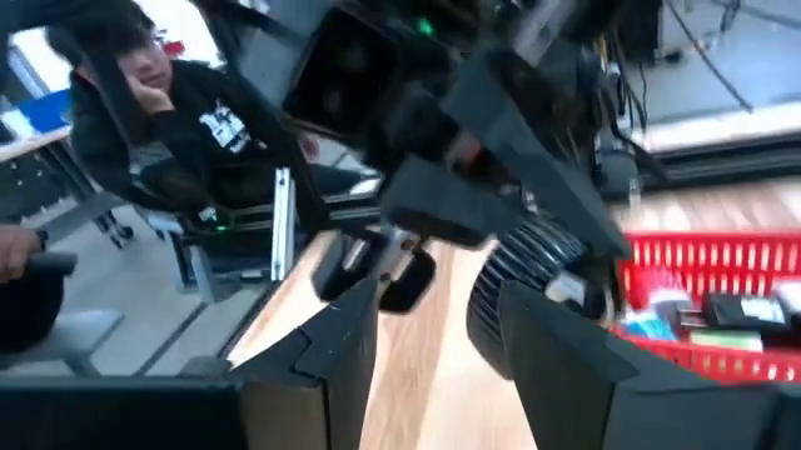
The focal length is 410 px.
How far must I translate sideways so my jaws align with the red basket at [732, 263]?

Right 22.8 centimetres

Would the hand remain short of the red basket at [732, 263] following a 10 centimetres forward move along its axis?

Yes

